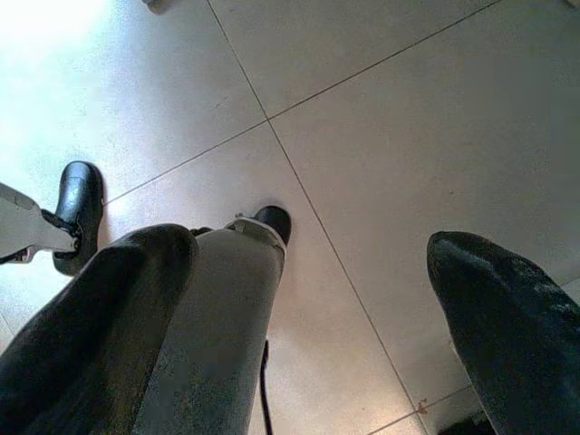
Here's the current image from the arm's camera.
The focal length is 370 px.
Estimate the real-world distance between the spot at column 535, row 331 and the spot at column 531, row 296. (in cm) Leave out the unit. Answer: 0.6
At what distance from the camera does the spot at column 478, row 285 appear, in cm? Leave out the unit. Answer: 7.6
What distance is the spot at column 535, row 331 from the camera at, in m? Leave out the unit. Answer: 0.061
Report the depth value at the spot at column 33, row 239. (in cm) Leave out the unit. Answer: 47.1
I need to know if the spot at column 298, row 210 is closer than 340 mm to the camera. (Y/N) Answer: N
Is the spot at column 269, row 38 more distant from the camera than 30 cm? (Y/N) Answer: Y
